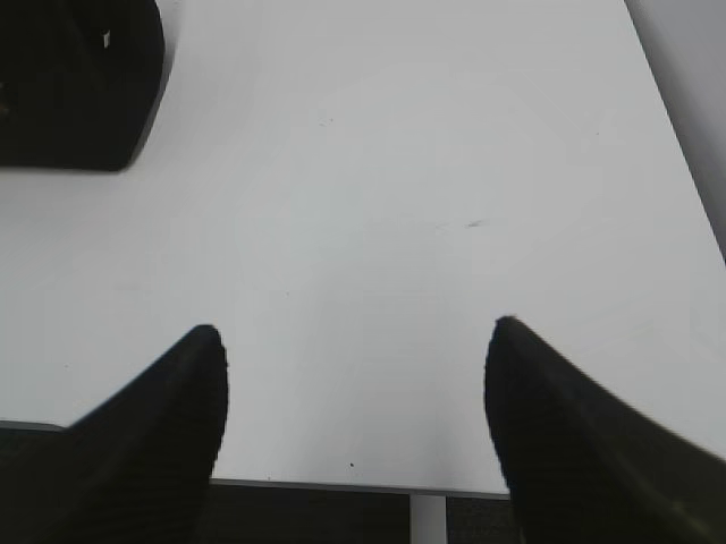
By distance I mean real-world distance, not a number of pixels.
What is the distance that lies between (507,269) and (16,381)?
327mm

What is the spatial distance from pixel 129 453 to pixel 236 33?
1.671 feet

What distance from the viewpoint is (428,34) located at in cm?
53.5

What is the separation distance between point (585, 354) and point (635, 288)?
7.0 centimetres

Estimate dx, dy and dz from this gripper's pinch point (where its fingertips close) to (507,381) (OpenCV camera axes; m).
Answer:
(0.028, 0.000, -0.014)

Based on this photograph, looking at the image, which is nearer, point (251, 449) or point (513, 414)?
point (513, 414)

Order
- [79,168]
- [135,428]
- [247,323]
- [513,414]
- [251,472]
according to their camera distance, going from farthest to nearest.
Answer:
[79,168] > [247,323] > [251,472] > [513,414] > [135,428]

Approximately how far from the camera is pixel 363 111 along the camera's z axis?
478mm

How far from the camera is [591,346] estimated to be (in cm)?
37.5

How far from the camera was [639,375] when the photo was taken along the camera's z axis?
0.365 m

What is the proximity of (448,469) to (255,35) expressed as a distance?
41.0 cm

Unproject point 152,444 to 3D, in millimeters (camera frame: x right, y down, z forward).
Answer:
(-31, 28, 80)

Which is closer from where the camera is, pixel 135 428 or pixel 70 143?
pixel 135 428

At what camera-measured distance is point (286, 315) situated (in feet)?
1.223

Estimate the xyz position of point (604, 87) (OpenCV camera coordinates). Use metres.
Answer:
(0.217, -0.149, 0.509)

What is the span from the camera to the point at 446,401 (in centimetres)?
34.8

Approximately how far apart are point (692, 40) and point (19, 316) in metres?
0.630

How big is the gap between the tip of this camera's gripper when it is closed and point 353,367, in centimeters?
24.0

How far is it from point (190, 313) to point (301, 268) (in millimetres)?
80

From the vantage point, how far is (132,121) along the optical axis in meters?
0.429

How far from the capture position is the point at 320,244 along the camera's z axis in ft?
1.327

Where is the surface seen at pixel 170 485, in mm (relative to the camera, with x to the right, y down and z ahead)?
(-31, 37, 88)

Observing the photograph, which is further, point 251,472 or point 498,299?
point 498,299

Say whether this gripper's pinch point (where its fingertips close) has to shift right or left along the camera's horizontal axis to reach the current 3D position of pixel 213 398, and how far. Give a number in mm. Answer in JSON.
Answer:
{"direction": "left", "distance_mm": 28}

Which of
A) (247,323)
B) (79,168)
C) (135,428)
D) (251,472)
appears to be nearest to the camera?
(135,428)

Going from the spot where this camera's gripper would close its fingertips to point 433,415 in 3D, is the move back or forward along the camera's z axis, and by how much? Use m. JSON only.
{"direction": "forward", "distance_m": 0.222}

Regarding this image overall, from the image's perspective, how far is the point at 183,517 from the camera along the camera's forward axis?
0.094m
